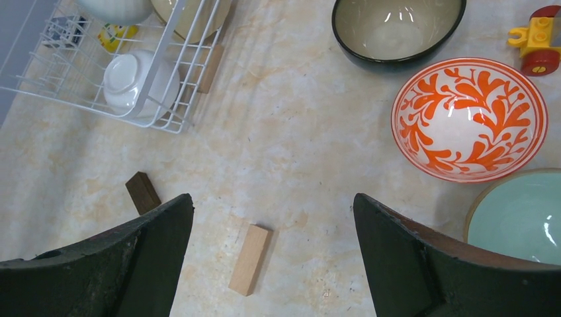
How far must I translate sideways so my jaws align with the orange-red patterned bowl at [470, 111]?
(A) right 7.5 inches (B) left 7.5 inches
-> (A) right 7.5 inches
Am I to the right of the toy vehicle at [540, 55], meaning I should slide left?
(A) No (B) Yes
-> (A) No
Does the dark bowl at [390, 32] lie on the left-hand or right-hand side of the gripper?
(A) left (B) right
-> (B) right
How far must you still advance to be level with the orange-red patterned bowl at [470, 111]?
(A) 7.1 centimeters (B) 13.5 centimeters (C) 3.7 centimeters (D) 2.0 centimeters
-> (B) 13.5 centimeters
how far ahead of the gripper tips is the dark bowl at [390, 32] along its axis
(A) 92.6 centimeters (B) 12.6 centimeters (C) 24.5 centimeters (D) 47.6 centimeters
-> (C) 24.5 centimeters
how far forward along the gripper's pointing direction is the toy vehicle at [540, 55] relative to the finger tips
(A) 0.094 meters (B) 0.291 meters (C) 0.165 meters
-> (C) 0.165 meters
